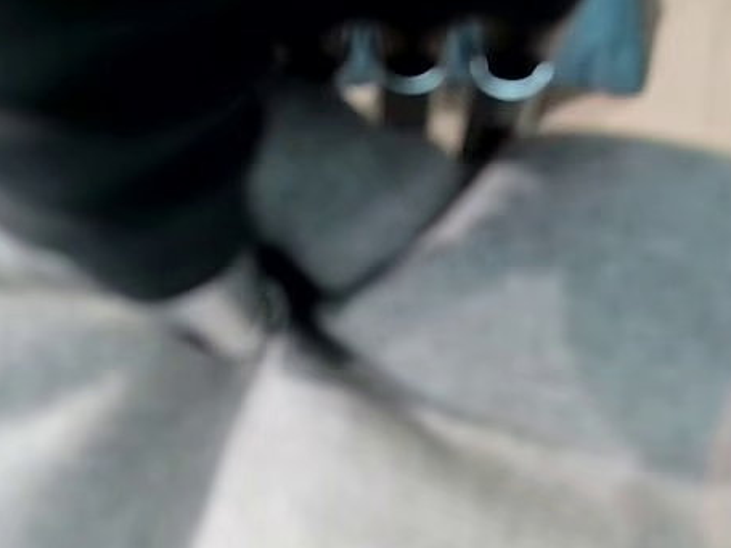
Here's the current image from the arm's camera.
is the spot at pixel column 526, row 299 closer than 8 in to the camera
yes
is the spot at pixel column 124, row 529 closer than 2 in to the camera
no
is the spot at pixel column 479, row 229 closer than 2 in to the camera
no
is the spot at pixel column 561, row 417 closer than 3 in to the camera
no
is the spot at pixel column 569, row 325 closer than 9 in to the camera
yes
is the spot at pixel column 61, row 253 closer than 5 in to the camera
yes
